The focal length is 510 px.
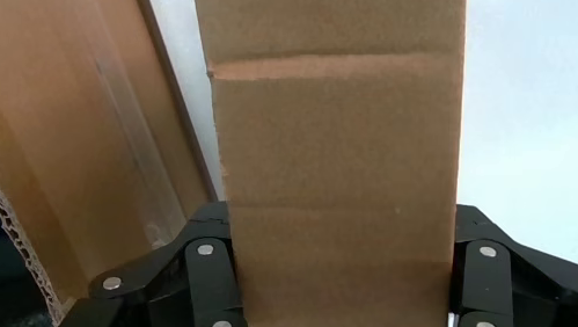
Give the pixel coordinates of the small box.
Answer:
(339, 101)

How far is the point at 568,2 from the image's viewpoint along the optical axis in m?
0.314

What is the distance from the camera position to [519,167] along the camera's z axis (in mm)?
366

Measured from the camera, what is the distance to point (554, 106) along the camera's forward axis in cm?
34.3

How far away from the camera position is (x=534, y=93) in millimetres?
339

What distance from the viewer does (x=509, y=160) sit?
0.364 meters
